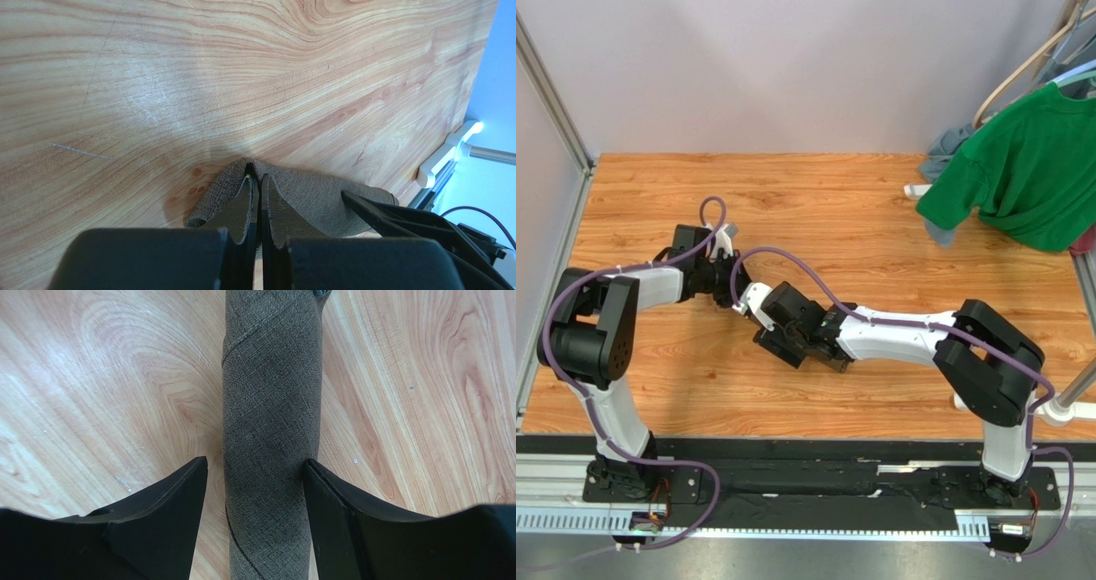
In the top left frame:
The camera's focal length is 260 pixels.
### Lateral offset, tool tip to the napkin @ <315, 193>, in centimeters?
I'd say 4.3 cm to the right.

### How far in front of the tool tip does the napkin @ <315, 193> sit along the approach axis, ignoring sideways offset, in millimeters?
Still 25 mm.

